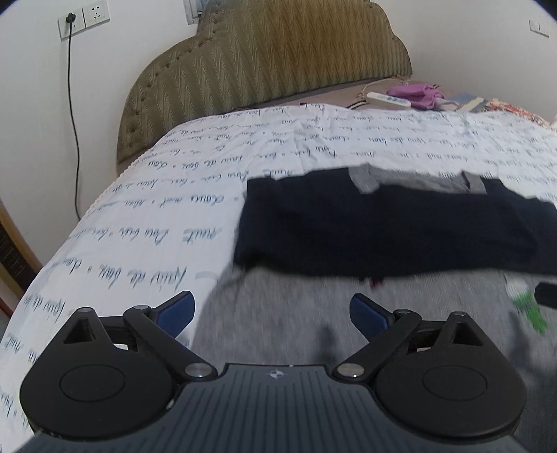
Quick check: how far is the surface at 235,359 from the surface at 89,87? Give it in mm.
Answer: Best guess: 843 mm.
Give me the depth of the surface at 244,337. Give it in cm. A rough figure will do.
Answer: Looks like 17 cm.
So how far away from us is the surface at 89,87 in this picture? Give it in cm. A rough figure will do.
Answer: It's 54 cm away.
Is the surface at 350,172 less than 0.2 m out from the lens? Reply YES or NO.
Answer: NO
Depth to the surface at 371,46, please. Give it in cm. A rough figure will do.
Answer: About 119 cm from the camera.
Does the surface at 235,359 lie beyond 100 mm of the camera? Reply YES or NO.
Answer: YES
